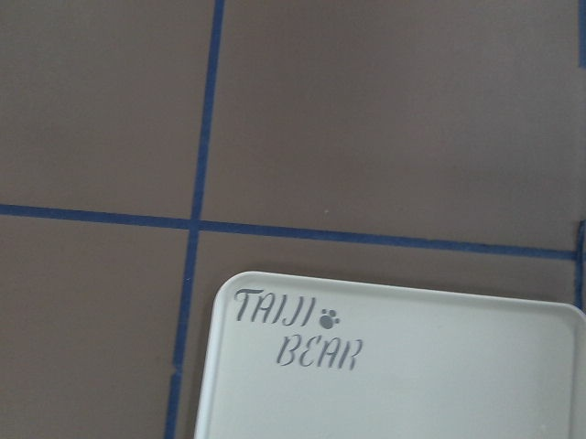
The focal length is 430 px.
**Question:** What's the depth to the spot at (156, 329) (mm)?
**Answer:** 403 millimetres

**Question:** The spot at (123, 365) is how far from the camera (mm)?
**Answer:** 397 millimetres

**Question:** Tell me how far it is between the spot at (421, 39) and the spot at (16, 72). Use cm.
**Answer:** 41 centimetres

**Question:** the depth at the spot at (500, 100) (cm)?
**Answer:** 46 centimetres

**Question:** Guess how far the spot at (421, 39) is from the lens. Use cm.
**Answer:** 46 centimetres

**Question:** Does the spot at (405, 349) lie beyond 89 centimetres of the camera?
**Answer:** No

